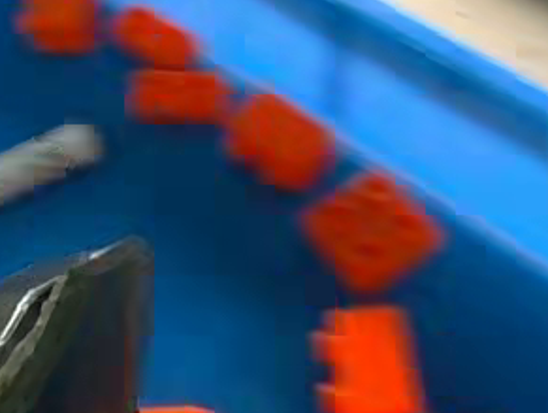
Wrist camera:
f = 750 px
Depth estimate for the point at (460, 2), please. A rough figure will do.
I'd estimate 27 cm.
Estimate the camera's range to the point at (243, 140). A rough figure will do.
Around 23 cm.
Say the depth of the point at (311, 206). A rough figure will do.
Around 23 cm.
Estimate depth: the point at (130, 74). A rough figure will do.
Close to 26 cm.
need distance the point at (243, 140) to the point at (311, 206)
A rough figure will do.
Best guess: 3 cm.
